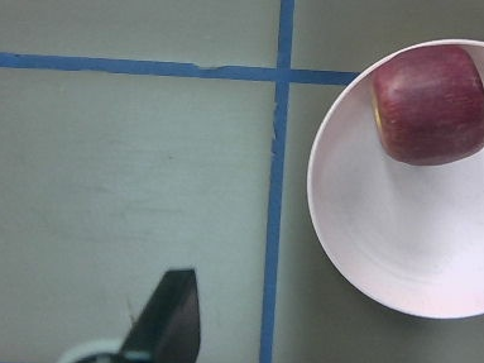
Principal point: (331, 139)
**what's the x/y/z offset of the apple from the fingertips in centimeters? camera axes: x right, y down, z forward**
(4.7, -5.8, 18.8)

